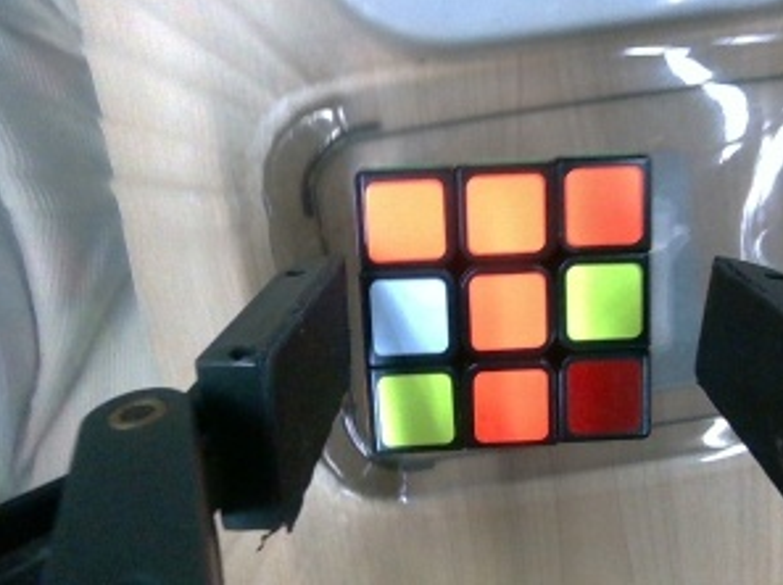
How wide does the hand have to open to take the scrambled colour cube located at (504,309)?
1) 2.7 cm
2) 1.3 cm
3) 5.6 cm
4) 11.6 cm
3

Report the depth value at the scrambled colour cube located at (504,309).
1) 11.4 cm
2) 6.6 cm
1

